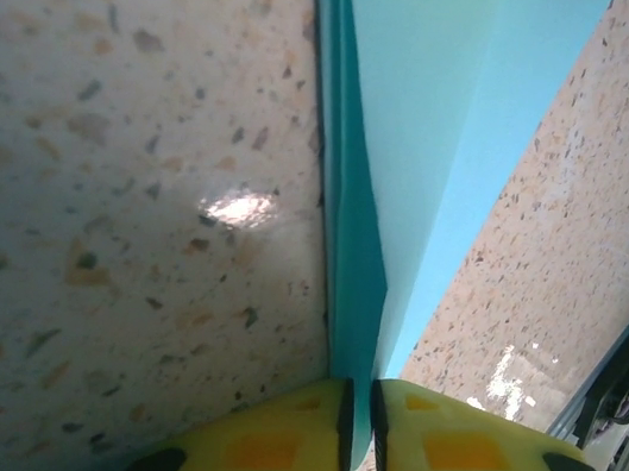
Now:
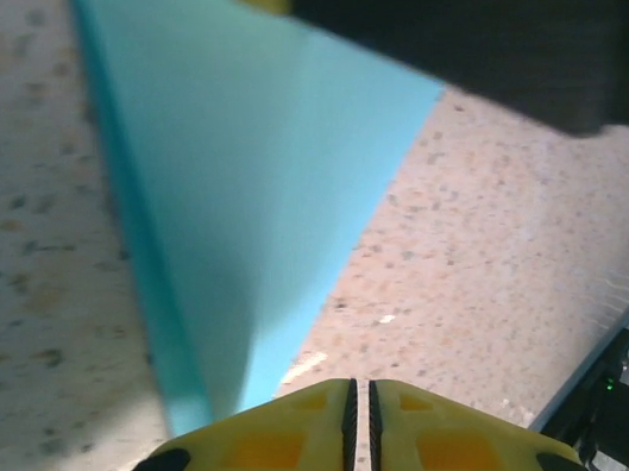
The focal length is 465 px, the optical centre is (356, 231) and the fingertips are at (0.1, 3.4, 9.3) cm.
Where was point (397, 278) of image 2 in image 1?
[525, 231]
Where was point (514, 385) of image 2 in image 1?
[584, 341]
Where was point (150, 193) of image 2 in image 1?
[352, 128]
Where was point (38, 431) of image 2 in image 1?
[229, 395]
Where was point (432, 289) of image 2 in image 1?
[547, 242]
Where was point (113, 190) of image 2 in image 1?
[321, 124]
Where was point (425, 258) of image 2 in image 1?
[549, 210]
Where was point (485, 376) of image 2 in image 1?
[567, 332]
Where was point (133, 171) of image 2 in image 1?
[342, 102]
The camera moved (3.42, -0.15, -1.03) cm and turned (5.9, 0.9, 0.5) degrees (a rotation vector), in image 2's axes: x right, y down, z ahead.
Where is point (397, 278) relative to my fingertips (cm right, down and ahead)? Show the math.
Match in image 1: (525, 231)
Lens distortion: small
Without the rotation = (525, 231) rotated by (-5.9, -0.9, -0.5) degrees = (518, 277)
Shift in x = 518 - 397 = 121 px
Pixels from centre = 518 - 356 = 162 px
Depth = (focal length * move right - pixels from centre * move ahead) / shift = (465 * 3.42 - 162 * (-1.03)) / 121 = (1590.3 - (-166.86)) / 121 = 1757.16 / 121 = 14.5 cm
Right of the camera = (x - centre x) * depth / focal length = (397 - 356) * 14.5 / 465 = 1.3 cm
Down from the camera = (y - centre y) * depth / focal length = (278 - 231) * 14.5 / 465 = 1.5 cm
Offset = (right, down, depth) - fingertips = (1.3, 1.5, 14.5) - (0.1, 3.4, 9.3) = (1.2, -1.9, 5.2) cm
Between the fingers? no
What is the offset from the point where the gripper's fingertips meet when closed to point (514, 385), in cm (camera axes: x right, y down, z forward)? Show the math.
Match in image 1: (584, 341)
Lens distortion: small
Without the rotation = (584, 341) rotated by (-5.9, -0.9, -0.5) degrees = (583, 390)
Shift in x = 583 - 514 = 69 px
Pixels from centre = 583 - 356 = 227 px
Depth = (focal length * move right - pixels from centre * move ahead) / shift = (465 * 3.42 - 227 * (-1.03)) / 69 = (1590.3 - (-233.81)) / 69 = 1824.11 / 69 = 26.4 cm
Right of the camera ≈ 9.0 cm
Down from the camera ≈ 8.9 cm
Offset = (right, down, depth) - fingertips = (9.0, 8.9, 26.4) - (0.1, 3.4, 9.3) = (8.9, 5.5, 17.1) cm
Between the fingers? no
